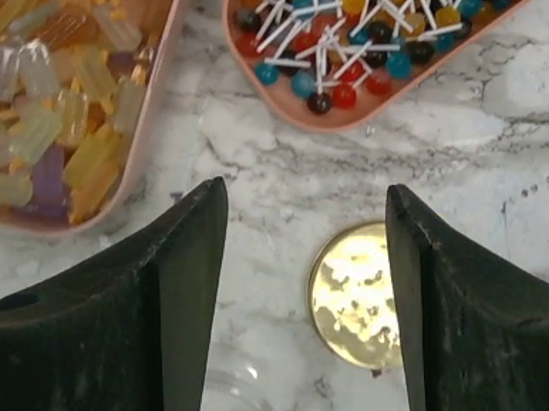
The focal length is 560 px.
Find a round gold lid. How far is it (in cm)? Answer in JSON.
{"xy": [352, 296], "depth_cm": 31.4}
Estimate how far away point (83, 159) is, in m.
0.281
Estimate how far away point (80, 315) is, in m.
0.068
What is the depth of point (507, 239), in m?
0.340
